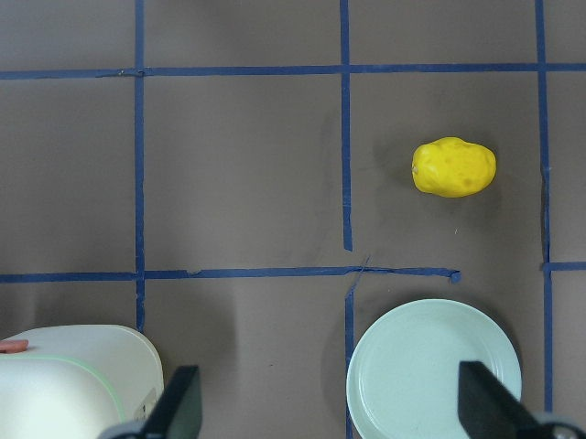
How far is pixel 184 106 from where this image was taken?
506 mm

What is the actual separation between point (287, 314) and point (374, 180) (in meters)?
0.19

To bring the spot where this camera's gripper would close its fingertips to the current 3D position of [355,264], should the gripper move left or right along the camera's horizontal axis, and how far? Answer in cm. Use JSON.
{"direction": "right", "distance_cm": 6.1}

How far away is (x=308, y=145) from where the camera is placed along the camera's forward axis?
50.8 centimetres

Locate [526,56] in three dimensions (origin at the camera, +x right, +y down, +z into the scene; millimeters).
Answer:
(279, -198, 512)

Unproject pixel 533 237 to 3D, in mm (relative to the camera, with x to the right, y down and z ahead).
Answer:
(286, 21, 510)

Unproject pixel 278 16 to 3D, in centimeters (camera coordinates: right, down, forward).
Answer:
(-1.9, -24.3, 50.9)

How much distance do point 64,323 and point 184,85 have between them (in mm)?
316

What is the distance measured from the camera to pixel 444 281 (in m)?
0.51

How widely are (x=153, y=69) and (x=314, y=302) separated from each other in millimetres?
337

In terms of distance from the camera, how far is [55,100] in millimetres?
504

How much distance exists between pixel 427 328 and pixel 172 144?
37.0 centimetres

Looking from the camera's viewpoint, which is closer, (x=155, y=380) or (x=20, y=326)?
(x=155, y=380)

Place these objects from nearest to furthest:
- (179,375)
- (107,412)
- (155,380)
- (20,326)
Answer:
(179,375) < (107,412) < (155,380) < (20,326)

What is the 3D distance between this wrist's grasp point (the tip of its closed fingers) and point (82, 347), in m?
0.31

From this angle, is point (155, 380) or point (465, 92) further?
point (465, 92)

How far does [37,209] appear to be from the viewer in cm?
50.3

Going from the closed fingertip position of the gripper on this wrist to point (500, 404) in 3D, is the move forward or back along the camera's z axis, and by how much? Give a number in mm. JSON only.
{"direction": "back", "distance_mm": 43}

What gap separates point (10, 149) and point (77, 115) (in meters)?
0.09

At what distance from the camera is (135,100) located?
506 mm

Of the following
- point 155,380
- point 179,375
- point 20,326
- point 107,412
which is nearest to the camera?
point 179,375

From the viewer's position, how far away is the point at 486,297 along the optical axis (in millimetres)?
509

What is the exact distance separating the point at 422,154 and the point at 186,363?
36.3cm

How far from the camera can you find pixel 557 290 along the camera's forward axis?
510 millimetres

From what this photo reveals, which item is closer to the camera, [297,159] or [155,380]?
[155,380]

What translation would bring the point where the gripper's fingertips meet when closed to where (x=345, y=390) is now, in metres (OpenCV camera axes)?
(0.049, 0.146, 0.347)

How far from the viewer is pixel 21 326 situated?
1.646 feet
